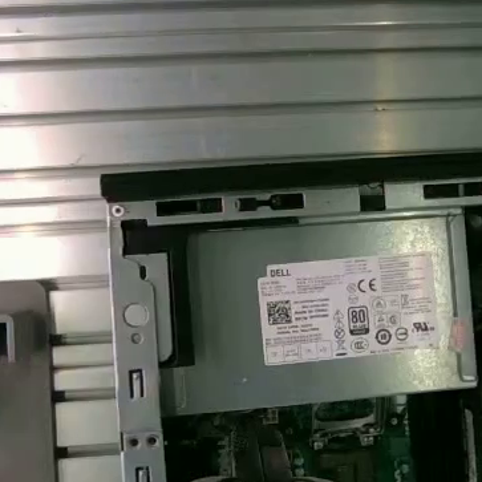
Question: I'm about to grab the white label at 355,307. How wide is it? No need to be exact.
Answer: Looks like 4 cm.

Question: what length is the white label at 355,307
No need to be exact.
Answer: Estimated 8 cm.

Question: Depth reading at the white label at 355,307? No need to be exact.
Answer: About 22 cm from the camera.

